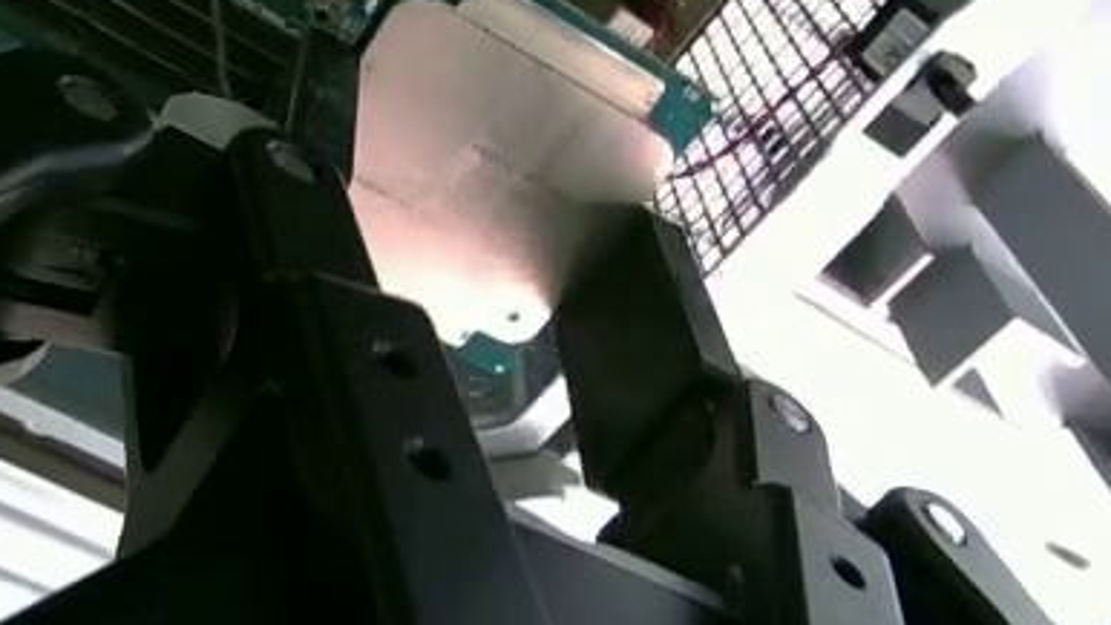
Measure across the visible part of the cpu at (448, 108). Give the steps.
True span ≈ 3.8 cm
Edge pixels: (370, 40), (588, 228)
Span in the image = √((588 − 370)² + (228 − 40)²) = 288 px
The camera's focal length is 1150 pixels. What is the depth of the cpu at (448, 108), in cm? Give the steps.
Depth = focal length × true span / span in the image = 1150 × 3.8 / 288 = 15.2 cm
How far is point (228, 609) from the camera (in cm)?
7.1
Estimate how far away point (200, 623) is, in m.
0.07
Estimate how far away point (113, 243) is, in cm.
10.4
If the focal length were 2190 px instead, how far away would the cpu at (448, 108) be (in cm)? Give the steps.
Depth = focal length × true span / span in the image = 2190 × 3.8 / 288 = 28.9 cm
